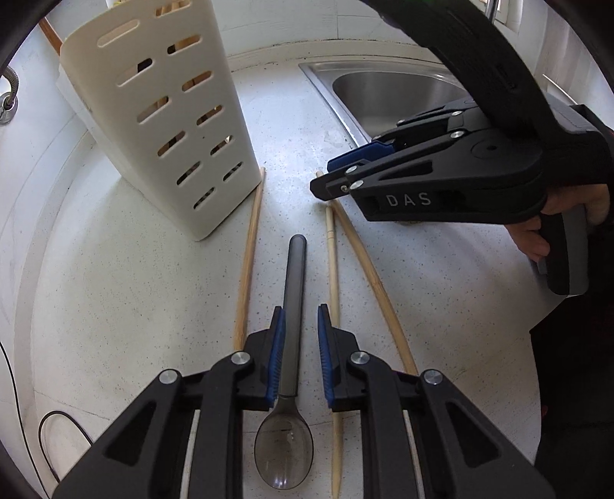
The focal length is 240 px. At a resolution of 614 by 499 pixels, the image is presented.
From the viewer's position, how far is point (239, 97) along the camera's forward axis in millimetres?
281

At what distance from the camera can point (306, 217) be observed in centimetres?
17.1

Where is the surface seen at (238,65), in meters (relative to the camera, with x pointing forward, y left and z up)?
(0.348, 0.132, 0.392)

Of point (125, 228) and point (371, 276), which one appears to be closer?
point (371, 276)

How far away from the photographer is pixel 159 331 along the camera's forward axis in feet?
0.461

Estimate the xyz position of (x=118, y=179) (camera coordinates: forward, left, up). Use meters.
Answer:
(0.228, 0.244, 0.104)

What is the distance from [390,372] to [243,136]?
15.6 centimetres

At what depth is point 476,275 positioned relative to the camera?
14.0 centimetres

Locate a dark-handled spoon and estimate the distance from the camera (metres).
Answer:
(293,307), 0.138 metres

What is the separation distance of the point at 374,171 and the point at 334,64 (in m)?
0.386

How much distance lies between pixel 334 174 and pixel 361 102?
35.6 cm

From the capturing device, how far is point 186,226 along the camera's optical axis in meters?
0.147

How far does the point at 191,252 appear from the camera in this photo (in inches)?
6.55

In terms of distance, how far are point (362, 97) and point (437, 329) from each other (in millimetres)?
431

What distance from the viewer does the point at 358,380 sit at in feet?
0.228

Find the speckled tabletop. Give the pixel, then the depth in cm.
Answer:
[134, 307], 15.0 cm

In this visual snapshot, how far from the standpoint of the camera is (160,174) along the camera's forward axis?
0.105m

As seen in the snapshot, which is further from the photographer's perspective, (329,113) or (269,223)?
(329,113)

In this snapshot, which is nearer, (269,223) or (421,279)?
(421,279)
